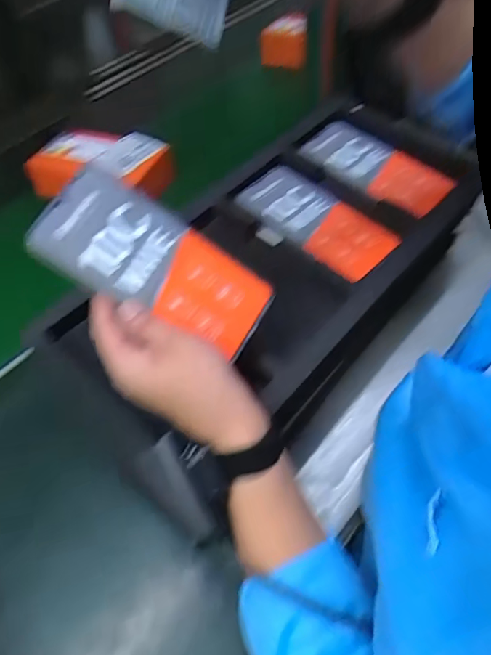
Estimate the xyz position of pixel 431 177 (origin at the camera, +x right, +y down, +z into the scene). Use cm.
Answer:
(20.9, -16.8, 55.8)

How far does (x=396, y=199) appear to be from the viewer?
542 mm

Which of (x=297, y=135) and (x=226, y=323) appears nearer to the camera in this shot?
(x=226, y=323)

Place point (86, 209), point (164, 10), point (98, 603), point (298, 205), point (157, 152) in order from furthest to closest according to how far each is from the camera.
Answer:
point (157, 152)
point (298, 205)
point (98, 603)
point (86, 209)
point (164, 10)

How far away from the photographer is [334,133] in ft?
1.932

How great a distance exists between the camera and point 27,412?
1.704ft

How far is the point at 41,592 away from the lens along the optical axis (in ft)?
1.475

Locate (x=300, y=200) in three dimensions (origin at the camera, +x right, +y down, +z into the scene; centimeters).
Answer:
(5.9, -13.7, 53.6)

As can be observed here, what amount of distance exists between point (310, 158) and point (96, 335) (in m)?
0.343

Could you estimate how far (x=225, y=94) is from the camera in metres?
0.925

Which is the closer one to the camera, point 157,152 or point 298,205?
point 298,205

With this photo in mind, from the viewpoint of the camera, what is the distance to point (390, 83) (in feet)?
2.252

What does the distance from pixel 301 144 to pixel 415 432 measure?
38.1 cm

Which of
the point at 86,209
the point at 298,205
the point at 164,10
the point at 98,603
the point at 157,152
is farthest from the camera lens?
the point at 157,152

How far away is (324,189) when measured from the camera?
0.542 metres

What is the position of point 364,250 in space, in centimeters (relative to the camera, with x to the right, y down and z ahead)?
(12.0, -7.7, 49.9)

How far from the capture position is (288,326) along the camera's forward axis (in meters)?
0.457

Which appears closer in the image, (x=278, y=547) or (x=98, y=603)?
(x=278, y=547)

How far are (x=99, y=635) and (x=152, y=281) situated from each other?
320 millimetres

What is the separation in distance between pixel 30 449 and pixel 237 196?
1.122 ft

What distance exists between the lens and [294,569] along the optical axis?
0.320 metres

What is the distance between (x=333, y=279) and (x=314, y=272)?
0.020 m

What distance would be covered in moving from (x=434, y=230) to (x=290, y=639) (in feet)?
1.260
